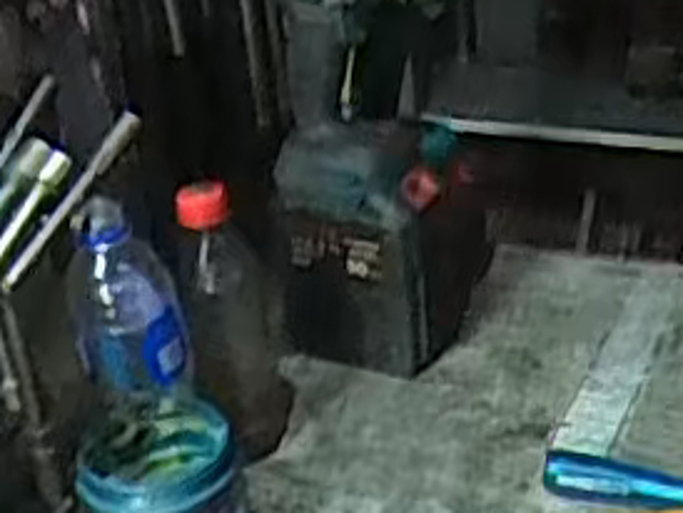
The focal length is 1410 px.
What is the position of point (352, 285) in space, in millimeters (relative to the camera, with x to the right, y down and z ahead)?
(8, 20, 964)

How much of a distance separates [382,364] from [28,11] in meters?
0.364

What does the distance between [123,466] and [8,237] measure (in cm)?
17.3

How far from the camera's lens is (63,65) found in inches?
32.19

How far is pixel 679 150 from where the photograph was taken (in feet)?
5.627

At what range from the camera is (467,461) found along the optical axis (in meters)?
0.902

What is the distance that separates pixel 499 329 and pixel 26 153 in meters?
0.401

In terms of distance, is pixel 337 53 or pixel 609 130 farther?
pixel 609 130

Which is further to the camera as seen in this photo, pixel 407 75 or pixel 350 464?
pixel 407 75

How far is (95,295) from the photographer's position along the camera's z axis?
0.792 m

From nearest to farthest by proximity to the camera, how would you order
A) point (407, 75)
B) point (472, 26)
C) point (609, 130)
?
point (407, 75) → point (472, 26) → point (609, 130)

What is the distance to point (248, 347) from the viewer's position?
0.909 meters

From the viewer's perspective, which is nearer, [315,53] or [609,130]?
[315,53]

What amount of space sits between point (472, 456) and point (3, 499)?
293 mm

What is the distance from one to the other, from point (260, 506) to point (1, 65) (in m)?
0.307

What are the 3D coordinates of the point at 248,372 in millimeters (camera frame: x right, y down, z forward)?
(-60, 75, 914)

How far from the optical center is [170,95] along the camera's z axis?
36.23 inches

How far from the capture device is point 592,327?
3.355 feet

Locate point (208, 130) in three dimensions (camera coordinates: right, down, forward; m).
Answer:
(-0.086, -0.082, 0.927)

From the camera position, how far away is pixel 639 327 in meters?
1.014

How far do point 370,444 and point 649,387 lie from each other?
195mm

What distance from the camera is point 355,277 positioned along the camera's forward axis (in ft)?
3.146

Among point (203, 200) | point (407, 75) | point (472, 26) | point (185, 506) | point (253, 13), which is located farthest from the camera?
point (472, 26)
